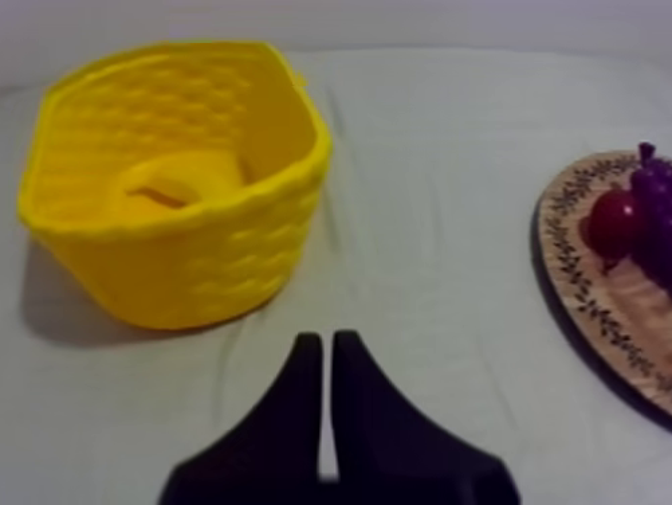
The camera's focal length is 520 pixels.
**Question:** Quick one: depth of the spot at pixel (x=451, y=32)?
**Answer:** The distance from the camera to the spot at pixel (x=451, y=32) is 66.5 cm.

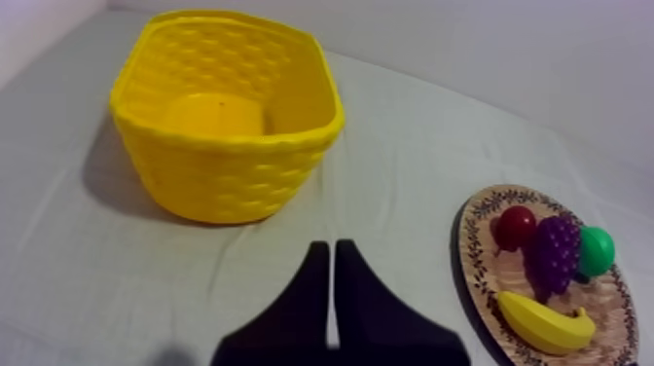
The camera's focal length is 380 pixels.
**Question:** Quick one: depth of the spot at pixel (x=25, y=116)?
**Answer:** The distance from the camera to the spot at pixel (x=25, y=116) is 35.2 cm.

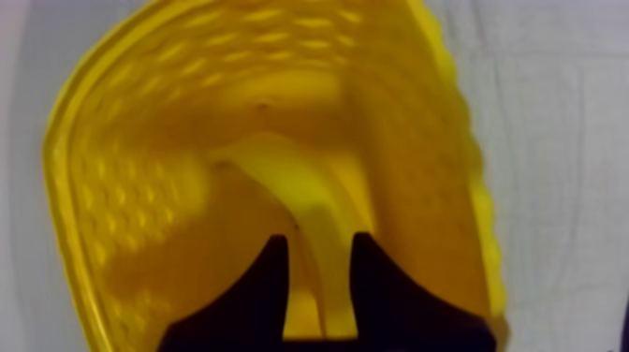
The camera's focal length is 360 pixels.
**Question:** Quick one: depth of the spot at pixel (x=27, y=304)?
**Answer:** The distance from the camera to the spot at pixel (x=27, y=304) is 28.7 cm.

